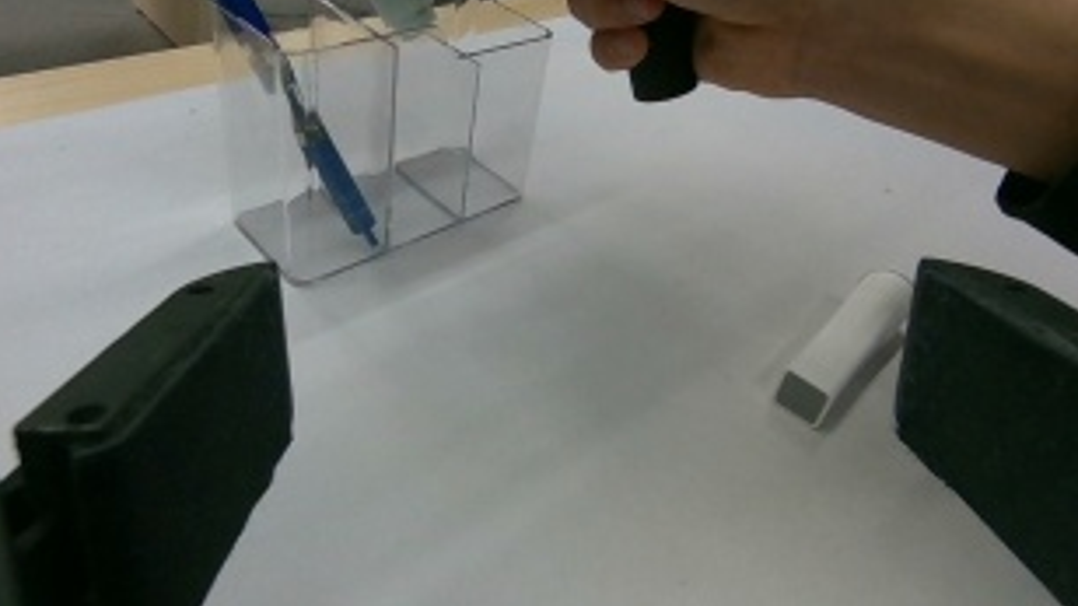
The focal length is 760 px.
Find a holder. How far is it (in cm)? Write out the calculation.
Position in the image: (425, 96)
Endpoints: (228, 140), (536, 99)
Span in the image = sqrt((536 - 228)^2 + (140 - 99)^2) = 311 px
Real span ≈ 13.0 cm
Depth = focal length * real span / span in the image = 760 * 13.0 / 311 = 31.8 cm
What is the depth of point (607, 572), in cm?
22.5
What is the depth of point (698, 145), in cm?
45.2
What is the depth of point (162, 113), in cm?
39.4
